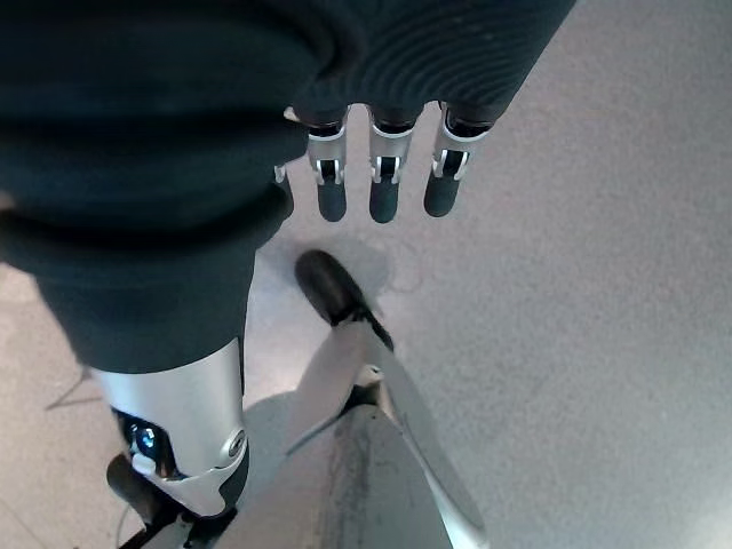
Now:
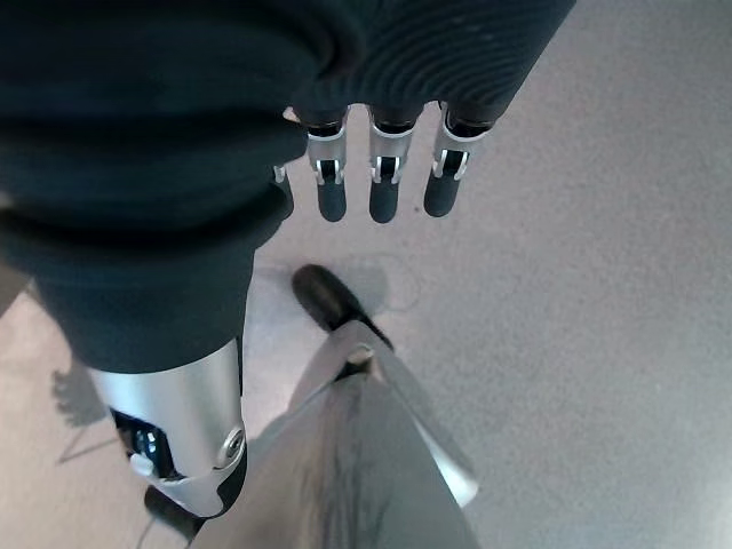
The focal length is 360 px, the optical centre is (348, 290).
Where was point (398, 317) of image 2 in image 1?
[403, 313]
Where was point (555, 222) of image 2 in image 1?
[580, 231]
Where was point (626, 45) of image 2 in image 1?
[679, 49]
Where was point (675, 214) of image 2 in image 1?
[707, 236]
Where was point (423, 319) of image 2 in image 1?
[429, 318]
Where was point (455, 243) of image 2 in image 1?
[472, 241]
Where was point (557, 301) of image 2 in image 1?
[571, 314]
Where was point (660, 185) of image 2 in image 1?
[696, 204]
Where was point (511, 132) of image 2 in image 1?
[546, 129]
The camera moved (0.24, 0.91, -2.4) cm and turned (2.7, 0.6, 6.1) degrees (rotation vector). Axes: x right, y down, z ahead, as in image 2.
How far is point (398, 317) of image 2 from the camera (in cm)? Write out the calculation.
Match in image 1: (403, 313)
Lens distortion: small
With the camera's turn undone = (403, 313) rotated by (-2.7, -0.6, -6.1) degrees = (402, 324)
Shift in y = 324 - 317 = 7 px, too small to triangulate
Depth: about 55.4 cm
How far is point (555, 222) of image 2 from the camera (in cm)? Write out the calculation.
Match in image 1: (580, 231)
Lens distortion: small
With the camera's turn undone = (580, 231) rotated by (-2.7, -0.6, -6.1) degrees = (566, 225)
Shift in x = 566 - 555 = 11 px
Pixels from centre = 566 - 348 = 218 px
Depth = (focal length * move right - pixels from centre * move ahead) / shift = (360 * 0.24 - 218 * (-2.4)) / 11 = (86.4 - (-523.2)) / 11 = 609.6 / 11 = 55.4 cm
